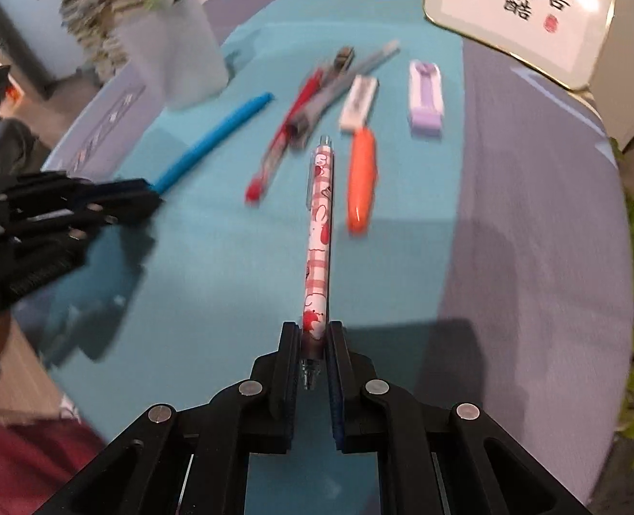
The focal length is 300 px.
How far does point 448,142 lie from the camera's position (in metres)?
0.17

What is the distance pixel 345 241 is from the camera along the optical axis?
149 millimetres

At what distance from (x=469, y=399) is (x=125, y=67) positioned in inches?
19.92

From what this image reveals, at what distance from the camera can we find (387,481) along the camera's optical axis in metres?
0.05

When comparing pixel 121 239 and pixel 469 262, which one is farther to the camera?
pixel 121 239

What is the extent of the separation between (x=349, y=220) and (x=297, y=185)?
0.131 ft

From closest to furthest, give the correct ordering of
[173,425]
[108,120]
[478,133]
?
[173,425] < [478,133] < [108,120]

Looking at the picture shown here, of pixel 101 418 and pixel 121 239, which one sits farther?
pixel 121 239

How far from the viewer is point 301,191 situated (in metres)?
0.17

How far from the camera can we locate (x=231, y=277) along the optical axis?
150mm

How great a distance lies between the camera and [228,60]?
0.776ft

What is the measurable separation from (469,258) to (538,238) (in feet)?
0.16

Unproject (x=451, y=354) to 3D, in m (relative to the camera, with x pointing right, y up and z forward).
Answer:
(0.062, -0.045, 0.122)

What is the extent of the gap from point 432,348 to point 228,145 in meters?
0.18

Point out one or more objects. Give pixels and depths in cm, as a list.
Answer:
- glossy pink-patterned pen (319, 232): 14.5 cm
- teal mat (198, 300): 14.8 cm
- orange marker (360, 179): 15.1 cm

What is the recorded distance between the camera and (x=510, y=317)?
0.12m

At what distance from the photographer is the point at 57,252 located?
9.7 cm

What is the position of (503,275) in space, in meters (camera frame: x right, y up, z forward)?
(0.096, -0.010, 0.131)
